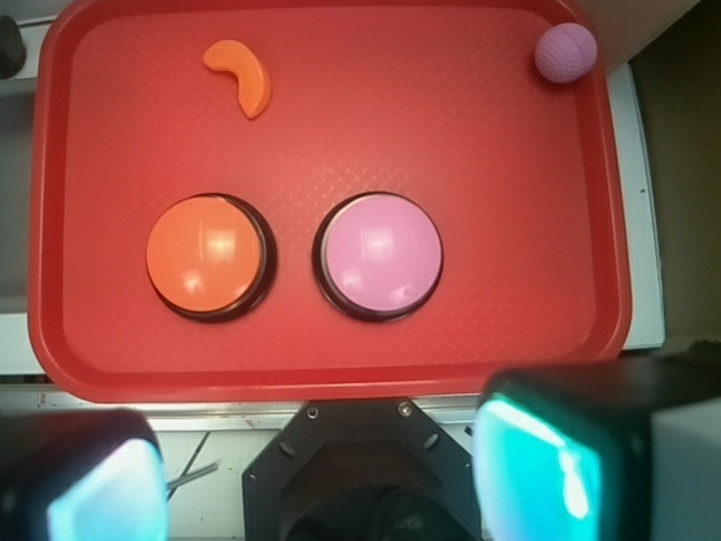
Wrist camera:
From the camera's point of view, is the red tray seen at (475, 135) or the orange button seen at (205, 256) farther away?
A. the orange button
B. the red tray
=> B
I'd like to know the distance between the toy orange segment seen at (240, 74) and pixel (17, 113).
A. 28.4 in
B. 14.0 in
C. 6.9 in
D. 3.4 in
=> C
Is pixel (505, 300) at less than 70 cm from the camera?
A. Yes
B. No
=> A
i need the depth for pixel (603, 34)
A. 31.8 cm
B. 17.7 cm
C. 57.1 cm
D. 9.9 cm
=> A
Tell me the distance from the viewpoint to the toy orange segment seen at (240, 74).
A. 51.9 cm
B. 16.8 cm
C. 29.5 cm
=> C
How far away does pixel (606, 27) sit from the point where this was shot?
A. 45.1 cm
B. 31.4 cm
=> B
